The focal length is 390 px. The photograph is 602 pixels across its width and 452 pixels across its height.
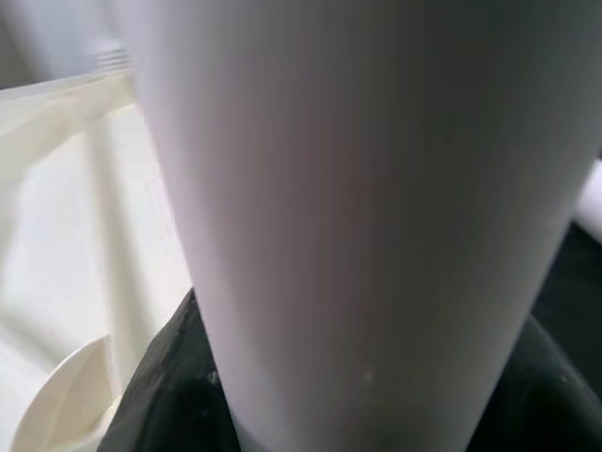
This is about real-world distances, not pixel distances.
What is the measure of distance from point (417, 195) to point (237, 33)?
0.085 ft

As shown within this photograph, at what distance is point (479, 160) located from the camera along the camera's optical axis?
0.142ft

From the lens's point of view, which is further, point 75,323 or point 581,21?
point 75,323

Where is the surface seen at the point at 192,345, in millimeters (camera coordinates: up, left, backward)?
(-19, 18, -63)

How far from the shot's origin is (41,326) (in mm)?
206

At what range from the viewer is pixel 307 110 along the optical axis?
0.041m

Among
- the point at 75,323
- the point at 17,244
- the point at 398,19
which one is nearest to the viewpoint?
the point at 398,19

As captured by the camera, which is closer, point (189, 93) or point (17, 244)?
point (189, 93)

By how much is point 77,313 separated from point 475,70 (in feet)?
0.734

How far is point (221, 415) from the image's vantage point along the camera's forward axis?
0.203 feet

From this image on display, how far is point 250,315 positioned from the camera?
56 millimetres

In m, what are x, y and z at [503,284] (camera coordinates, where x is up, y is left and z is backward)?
(-0.008, -0.028, -0.054)

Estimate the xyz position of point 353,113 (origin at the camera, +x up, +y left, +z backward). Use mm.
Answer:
(12, -6, -41)

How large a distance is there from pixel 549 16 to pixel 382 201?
0.024 metres

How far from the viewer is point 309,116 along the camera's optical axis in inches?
1.63

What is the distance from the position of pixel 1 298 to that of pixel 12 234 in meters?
0.087

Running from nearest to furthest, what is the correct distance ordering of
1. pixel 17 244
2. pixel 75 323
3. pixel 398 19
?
pixel 398 19 < pixel 75 323 < pixel 17 244

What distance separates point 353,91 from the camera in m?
0.040

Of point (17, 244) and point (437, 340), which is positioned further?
point (17, 244)

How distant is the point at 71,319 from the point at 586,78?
0.230 meters

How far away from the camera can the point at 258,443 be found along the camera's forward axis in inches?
2.44

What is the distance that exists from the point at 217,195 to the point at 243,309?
17 mm

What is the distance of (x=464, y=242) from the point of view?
1.90 inches
